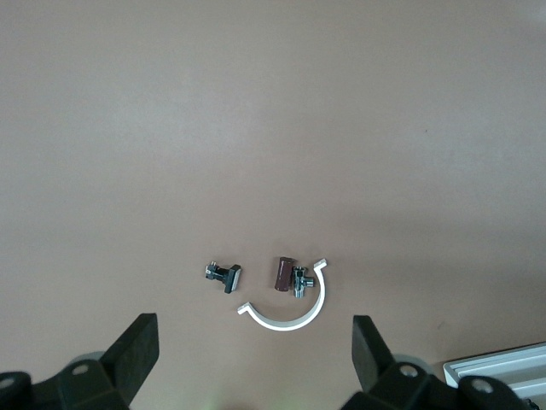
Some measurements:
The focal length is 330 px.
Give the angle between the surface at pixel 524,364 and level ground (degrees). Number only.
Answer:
2
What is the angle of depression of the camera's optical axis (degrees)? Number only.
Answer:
83
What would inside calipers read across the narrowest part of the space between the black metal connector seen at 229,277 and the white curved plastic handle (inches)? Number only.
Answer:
1.5
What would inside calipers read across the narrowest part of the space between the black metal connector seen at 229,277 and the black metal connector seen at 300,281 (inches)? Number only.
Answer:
3.9
